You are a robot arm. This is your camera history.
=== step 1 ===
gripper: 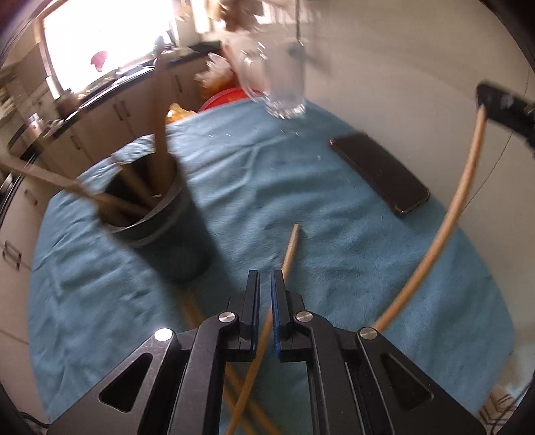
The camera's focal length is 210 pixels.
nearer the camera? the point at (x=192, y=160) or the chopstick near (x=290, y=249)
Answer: chopstick near (x=290, y=249)
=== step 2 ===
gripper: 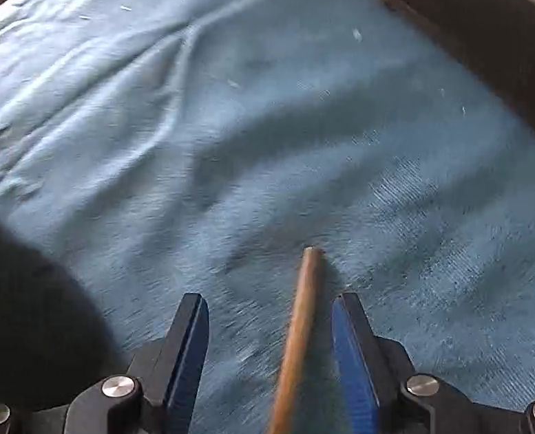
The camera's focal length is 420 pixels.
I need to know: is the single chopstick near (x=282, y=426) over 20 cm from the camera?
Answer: No
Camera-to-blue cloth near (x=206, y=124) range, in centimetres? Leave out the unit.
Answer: 19.7
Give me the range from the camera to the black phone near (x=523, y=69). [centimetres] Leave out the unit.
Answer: 17.7
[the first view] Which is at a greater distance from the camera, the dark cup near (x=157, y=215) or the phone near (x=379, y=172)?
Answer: phone
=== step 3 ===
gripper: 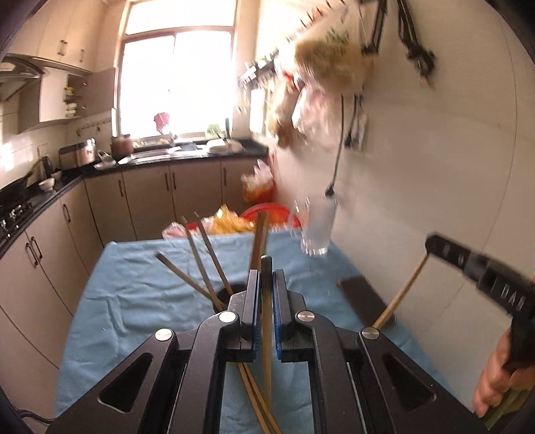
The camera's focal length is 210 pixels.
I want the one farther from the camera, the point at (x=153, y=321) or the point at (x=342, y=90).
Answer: point at (x=342, y=90)
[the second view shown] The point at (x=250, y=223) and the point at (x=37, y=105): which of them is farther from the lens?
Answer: point at (x=37, y=105)
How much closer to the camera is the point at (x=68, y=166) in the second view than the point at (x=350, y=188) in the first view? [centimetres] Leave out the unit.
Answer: 4.5
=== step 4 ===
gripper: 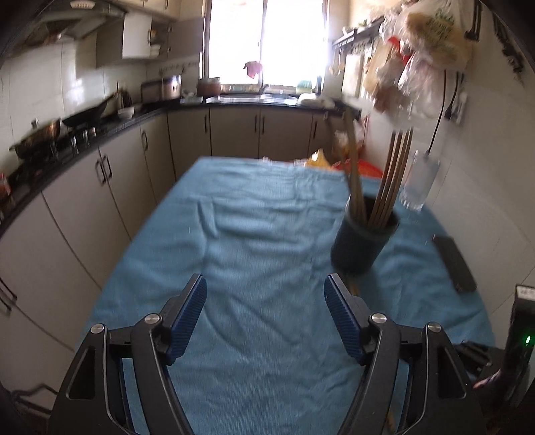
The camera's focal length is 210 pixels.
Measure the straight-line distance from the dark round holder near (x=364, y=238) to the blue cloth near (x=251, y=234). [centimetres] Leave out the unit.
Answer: 18.8
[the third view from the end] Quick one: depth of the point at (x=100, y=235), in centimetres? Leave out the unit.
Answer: 17.9
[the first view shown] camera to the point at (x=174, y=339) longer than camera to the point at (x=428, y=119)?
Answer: No
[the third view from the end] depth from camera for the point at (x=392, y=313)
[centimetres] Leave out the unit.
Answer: 14.5
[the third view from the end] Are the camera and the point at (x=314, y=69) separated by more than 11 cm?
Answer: Yes
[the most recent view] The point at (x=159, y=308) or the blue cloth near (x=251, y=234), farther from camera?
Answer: blue cloth near (x=251, y=234)
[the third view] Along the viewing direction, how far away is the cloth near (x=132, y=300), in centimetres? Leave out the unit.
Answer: 35.7
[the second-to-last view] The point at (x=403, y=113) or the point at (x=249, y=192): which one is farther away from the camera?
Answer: point at (x=249, y=192)
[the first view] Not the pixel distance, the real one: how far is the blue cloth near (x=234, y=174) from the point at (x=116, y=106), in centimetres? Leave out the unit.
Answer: 125.3
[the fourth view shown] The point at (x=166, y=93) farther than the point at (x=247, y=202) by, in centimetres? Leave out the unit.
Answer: 77.0
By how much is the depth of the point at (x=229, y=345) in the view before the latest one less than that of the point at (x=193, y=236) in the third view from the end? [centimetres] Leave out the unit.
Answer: 10.3
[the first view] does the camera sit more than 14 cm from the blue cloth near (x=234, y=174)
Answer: Yes
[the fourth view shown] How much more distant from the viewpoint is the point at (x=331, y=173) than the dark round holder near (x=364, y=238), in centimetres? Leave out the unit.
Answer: 32.6
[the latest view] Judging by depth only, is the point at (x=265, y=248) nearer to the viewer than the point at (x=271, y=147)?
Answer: Yes
